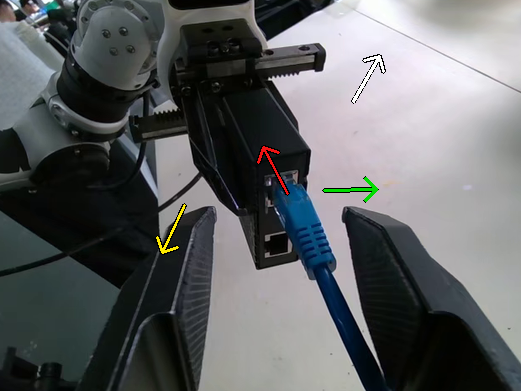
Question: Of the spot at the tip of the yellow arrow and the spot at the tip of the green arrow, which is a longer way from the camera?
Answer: the spot at the tip of the green arrow

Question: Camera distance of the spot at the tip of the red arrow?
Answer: 11.3 centimetres

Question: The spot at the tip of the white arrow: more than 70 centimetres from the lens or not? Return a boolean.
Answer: false

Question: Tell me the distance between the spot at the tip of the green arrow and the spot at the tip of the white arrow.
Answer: 23.5 centimetres

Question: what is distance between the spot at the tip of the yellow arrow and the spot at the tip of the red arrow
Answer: 5.5 centimetres

